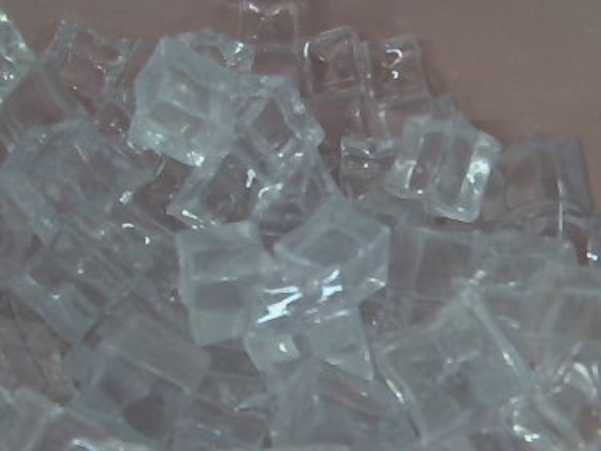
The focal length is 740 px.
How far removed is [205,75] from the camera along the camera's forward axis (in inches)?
8.26

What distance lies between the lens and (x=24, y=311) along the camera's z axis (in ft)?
0.59

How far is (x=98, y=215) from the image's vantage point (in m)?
0.19

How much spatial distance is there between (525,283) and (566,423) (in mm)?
36

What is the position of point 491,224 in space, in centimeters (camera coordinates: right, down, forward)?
(5.3, 0.0, 20.8)

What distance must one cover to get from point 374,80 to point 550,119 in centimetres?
5.4

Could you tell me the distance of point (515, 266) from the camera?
6.89 inches

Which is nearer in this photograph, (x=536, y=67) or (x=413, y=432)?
(x=413, y=432)

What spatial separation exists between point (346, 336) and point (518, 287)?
4.1cm

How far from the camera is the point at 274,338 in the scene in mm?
173

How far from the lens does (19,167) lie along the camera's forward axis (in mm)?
191

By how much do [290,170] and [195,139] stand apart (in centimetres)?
2.7

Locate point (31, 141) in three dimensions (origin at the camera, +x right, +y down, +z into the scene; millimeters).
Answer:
(-71, -22, 197)

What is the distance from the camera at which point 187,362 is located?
0.17m

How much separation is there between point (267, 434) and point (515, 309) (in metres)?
0.06

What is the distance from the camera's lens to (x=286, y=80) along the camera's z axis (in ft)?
0.71

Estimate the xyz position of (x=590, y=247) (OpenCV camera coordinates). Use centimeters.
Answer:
(7.4, 0.6, 18.9)

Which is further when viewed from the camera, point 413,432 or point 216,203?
point 216,203

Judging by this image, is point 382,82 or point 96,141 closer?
point 96,141

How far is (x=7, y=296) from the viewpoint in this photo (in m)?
0.18

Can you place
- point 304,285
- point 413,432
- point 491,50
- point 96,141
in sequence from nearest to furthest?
point 413,432
point 304,285
point 96,141
point 491,50

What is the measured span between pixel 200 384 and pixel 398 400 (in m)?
0.05

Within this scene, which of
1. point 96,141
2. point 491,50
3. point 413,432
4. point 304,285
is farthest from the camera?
point 491,50
